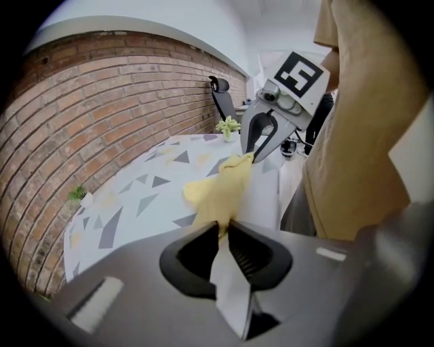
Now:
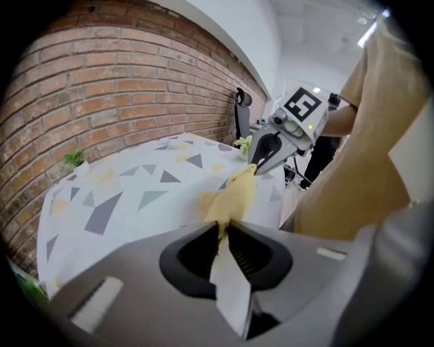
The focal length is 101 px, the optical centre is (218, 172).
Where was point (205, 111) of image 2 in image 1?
[184, 110]
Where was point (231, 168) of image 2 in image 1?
[218, 154]
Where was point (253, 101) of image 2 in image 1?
[231, 85]
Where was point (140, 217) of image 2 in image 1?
[138, 223]
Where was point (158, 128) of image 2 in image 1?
[143, 141]
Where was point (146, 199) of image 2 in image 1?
[142, 206]
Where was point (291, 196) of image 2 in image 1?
[298, 167]
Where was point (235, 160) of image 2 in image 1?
[221, 146]
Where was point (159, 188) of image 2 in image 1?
[152, 193]
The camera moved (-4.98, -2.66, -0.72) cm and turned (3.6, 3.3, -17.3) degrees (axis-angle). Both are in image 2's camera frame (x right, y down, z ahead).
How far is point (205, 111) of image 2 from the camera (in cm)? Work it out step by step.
Match in image 1: (184, 110)
Lens distortion: too large to triangulate
Depth ≈ 68.6 cm
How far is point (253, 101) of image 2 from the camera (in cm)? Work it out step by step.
Match in image 1: (231, 85)
Lens distortion: too large to triangulate
Depth ≈ 142.8 cm
